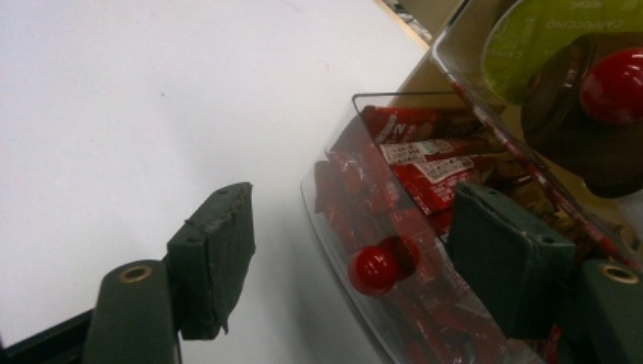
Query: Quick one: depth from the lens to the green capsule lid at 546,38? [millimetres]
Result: 109 millimetres.
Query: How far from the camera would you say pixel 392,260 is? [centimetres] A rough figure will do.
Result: 12 centimetres.
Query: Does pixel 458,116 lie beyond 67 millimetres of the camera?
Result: Yes.
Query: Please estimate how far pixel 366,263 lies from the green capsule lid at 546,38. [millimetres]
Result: 98 millimetres.
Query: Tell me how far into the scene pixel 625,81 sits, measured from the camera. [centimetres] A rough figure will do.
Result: 7 centimetres.
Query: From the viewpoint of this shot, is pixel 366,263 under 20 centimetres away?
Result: Yes.
